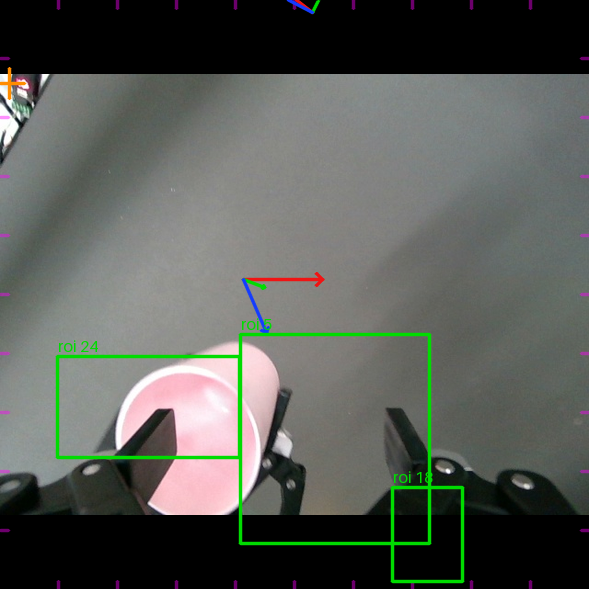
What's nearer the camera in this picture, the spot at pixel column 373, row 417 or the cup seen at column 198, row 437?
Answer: Looks like the cup seen at column 198, row 437.
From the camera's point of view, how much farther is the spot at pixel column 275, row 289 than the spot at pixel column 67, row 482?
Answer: By about 49.4 cm.
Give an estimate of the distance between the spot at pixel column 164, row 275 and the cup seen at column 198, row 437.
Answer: About 43.0 cm, straight-line.
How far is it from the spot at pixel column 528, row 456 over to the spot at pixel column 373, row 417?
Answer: Approximately 28.6 cm.
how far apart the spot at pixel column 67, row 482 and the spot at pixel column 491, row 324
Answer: Best guess: 61.1 cm.
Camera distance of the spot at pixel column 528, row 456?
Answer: It's roughly 63.3 cm from the lens.
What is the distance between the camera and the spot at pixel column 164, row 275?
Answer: The spot at pixel column 164, row 275 sits about 60.8 cm away.
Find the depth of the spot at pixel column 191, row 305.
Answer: Approximately 61.7 cm.
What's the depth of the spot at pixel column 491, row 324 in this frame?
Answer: I'd estimate 57.7 cm.
